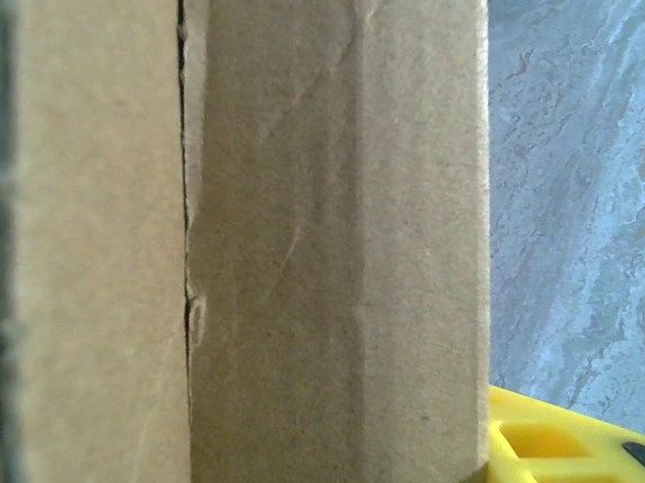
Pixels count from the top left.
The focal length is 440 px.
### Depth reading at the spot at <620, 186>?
Looks like 18.6 cm.

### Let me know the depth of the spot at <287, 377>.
Maybe 6.1 cm.

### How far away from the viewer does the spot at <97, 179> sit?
Close to 4.7 cm.

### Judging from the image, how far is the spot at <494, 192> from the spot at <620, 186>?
About 5.4 cm, straight-line.

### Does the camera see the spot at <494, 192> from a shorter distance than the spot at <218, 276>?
No.

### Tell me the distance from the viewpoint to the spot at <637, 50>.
Approximately 18.4 cm.

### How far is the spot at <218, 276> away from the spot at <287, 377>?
Just about 1.7 cm.

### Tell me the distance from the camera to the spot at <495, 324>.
Estimated at 19.3 cm.

